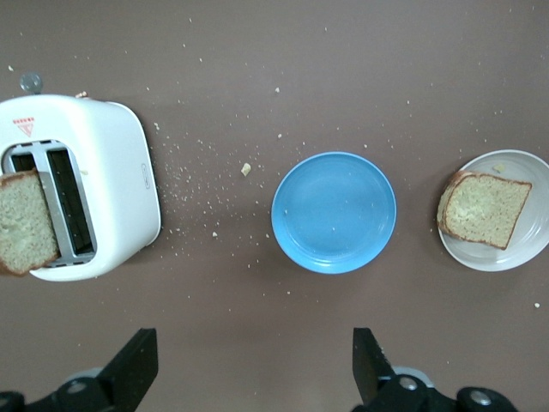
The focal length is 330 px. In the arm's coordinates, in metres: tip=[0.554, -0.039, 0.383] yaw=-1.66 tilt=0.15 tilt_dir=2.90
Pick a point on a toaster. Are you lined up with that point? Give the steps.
Toaster: pixel (84, 145)
Going straight down, the gripper lands at: (275, 195)
Error right in the image ≈ -0.210 m
Error up in the image ≈ 0.088 m
Image right, in the arm's axes = (cos(yaw), sin(yaw)) = (cos(-1.66), sin(-1.66)) = (-0.089, -0.996)
Image up, in the arm's axes = (-sin(yaw), cos(yaw)) = (0.996, -0.089)
Move = error right · image right + error up · image up = -0.210 · (-0.089, -0.996) + 0.088 · (0.996, -0.089) = (0.106, 0.201) m
Goal = tip + move = (0.554, -0.039) + (0.106, 0.201) = (0.660, 0.162) m
Distance to move = √(0.106² + 0.201²) = 0.227 m
Lined up (within 0.02 m)? 0.227 ≥ 0.02, so no
